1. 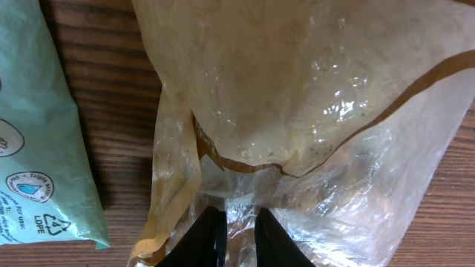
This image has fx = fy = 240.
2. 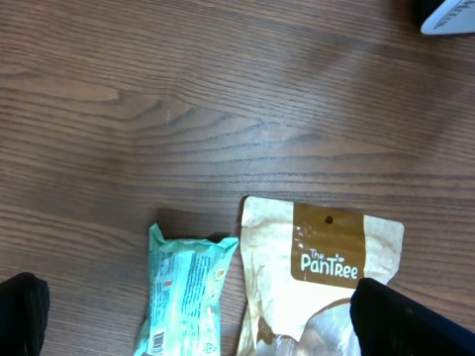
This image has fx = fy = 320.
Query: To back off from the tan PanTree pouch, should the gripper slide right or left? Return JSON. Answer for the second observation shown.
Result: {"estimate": "left"}
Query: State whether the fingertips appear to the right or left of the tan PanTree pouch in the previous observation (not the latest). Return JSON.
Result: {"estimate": "left"}
